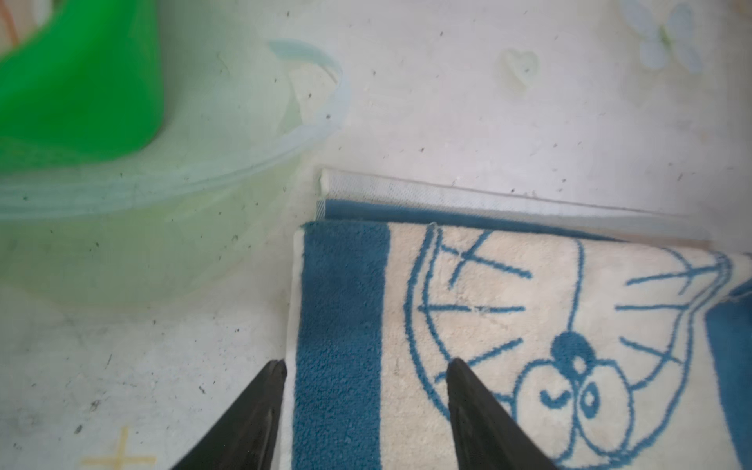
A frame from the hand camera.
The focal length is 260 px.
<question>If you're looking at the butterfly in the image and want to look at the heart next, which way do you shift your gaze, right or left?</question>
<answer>left</answer>
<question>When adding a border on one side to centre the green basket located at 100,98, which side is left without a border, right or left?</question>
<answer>right</answer>
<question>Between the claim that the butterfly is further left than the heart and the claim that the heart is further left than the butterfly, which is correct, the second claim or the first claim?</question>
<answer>the second claim</answer>
